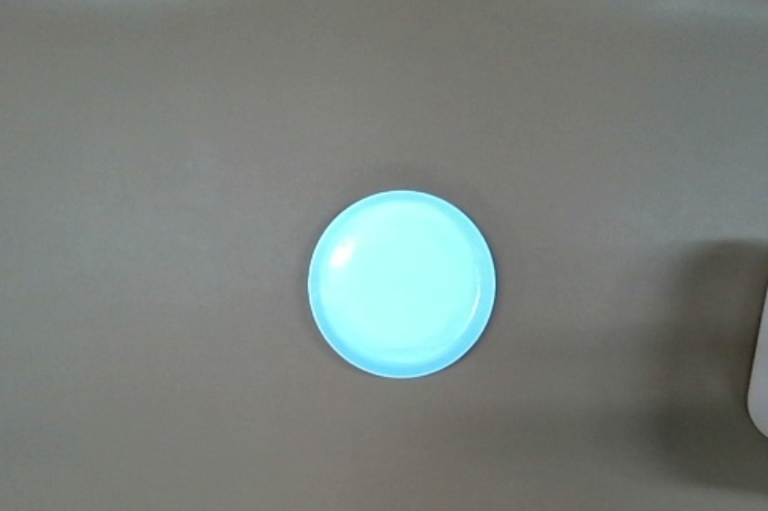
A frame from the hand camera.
(1) How wide must the gripper open to fit around the light blue plate seen at (402, 277)? Give it in inches. Answer in JSON.
Solution: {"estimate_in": 7.3}
(2) Camera distance of the light blue plate seen at (402, 277)? Give it in inches. Answer in JSON.
Solution: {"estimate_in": 23.8}
